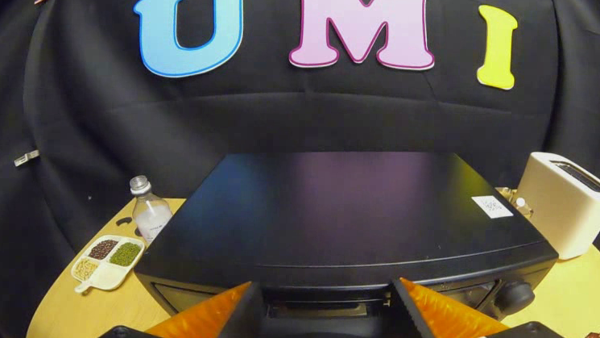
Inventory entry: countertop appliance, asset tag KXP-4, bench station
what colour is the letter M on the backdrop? Pink, with a darker pink edge
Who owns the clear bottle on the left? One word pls Unknown
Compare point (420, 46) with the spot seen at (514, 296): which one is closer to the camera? The spot seen at (514, 296) is closer.
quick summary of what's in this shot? A gripper with orange pads faces a black oven-like appliance on a wooden table, with a clear bottle and a divided dish on the left, a pale toaster on the right, and colourful letters on a black cloth behind.
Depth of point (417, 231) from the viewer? The camera is 170 millimeters from point (417, 231).
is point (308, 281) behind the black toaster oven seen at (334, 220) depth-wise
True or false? False
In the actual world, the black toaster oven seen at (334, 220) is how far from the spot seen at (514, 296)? 162 millimeters
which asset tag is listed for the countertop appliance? The listed asset tag is KXP-4.
